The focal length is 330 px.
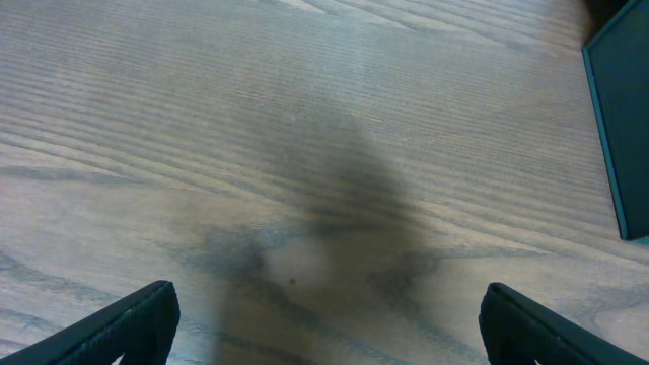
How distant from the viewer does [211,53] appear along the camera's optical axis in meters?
0.251

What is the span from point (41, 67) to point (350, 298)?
0.876 feet

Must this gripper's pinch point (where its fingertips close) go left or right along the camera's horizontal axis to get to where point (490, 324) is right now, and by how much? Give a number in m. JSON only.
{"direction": "right", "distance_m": 0.046}

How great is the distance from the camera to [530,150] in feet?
0.778

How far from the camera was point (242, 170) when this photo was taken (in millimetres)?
211

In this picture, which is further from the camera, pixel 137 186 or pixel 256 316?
pixel 137 186

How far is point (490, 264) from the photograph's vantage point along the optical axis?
0.198m

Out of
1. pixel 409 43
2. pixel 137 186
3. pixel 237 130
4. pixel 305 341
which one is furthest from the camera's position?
pixel 409 43

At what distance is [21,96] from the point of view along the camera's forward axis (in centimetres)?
22.1

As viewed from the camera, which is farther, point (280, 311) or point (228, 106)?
point (228, 106)

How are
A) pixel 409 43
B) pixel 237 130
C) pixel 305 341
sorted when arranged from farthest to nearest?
pixel 409 43 → pixel 237 130 → pixel 305 341

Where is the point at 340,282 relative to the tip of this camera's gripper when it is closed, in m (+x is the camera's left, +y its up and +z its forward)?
(-0.008, -0.023, 0.092)

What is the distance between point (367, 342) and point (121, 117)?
0.211 metres

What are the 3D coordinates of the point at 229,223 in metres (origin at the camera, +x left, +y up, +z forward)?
(0.058, -0.024, 0.196)

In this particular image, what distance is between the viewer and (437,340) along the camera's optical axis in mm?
178

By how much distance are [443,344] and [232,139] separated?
0.582ft

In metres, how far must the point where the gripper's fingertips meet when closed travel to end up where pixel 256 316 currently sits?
0.096

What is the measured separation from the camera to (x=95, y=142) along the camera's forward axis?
0.211 metres

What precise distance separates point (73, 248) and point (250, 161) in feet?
0.362

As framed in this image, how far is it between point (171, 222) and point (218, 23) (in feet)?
0.553

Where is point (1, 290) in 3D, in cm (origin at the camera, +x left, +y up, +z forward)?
(17.0, -5.6, 17.1)

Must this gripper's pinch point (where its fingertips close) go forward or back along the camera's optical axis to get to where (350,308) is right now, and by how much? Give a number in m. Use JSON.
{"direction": "forward", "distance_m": 0.086}

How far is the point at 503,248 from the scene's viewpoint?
0.667ft

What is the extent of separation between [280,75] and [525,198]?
0.635ft

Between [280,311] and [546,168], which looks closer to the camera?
[280,311]

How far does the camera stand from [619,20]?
0.255 metres

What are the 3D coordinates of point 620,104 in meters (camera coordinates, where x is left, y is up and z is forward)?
(-0.214, 0.057, 0.238)
